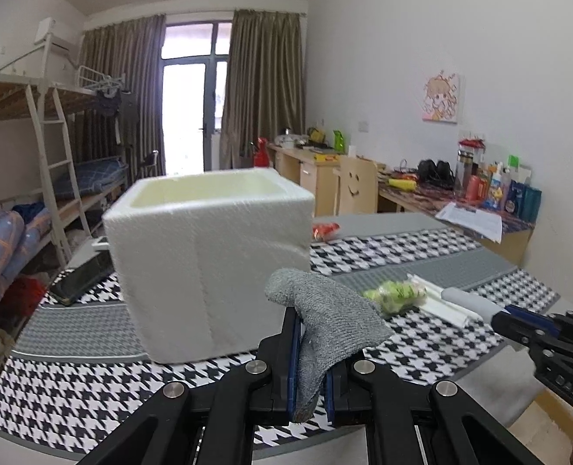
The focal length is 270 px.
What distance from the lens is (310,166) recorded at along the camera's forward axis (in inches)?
73.87

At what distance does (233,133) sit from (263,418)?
11.959 ft

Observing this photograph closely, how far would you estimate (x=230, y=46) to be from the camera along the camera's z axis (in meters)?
2.93

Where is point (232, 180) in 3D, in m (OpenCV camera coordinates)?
(-0.071, -0.069, 0.344)

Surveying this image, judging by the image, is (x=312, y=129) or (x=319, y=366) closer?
(x=319, y=366)

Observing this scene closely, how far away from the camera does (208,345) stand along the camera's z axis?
238 mm

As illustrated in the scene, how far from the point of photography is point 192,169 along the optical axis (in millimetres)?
3627

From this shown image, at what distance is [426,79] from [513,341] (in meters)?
1.70

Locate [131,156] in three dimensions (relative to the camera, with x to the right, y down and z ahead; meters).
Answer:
(-2.101, -1.042, 3.082)

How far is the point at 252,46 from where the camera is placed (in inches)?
117.30

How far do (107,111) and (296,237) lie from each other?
2.91 meters

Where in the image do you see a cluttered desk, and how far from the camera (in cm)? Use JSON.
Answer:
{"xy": [480, 200], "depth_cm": 97.1}

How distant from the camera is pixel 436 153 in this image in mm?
1348

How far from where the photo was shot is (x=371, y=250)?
19.52 inches

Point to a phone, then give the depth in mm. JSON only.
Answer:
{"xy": [79, 280], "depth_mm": 344}

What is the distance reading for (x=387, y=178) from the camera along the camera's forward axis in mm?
1186

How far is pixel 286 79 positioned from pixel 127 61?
225.2 centimetres

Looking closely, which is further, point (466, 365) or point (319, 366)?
point (466, 365)

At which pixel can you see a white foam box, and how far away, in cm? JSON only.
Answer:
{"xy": [210, 256], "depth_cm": 20.7}

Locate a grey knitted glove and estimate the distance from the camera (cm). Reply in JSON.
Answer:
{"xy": [332, 313], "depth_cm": 9.1}

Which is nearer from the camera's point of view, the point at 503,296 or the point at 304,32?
the point at 503,296
